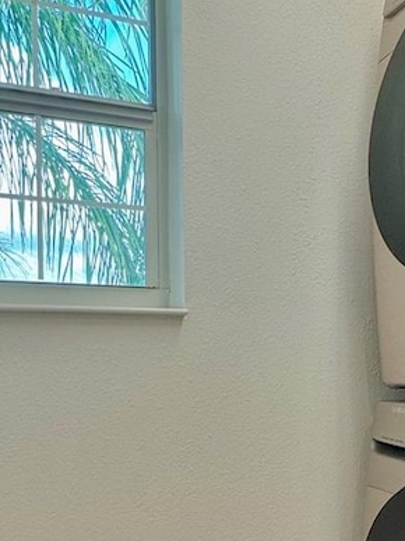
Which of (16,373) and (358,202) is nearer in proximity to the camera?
(16,373)

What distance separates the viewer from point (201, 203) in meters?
1.64

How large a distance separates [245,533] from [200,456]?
218 millimetres

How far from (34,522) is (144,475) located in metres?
0.25

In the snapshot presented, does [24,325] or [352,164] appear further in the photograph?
[352,164]

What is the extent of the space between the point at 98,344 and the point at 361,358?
657mm

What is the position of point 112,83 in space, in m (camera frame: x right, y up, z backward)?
(-0.20, 0.42, -1.75)

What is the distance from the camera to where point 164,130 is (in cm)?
174

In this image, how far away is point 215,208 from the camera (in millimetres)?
1647

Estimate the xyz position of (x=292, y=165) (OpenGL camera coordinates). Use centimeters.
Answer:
(22, 24, -173)

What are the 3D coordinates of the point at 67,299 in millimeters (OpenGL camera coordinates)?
(-295, -71, -1591)

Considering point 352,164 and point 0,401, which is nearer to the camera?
point 0,401

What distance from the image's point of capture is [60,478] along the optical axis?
1.45 m

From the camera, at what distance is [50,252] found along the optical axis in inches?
64.4

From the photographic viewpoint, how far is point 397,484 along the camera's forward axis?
144cm

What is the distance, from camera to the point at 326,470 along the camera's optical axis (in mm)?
1654

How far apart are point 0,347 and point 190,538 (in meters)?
0.59

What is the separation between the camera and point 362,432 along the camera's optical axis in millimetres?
1698

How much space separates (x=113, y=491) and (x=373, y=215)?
0.86 metres

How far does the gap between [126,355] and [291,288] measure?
43cm

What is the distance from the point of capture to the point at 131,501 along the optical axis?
4.90ft
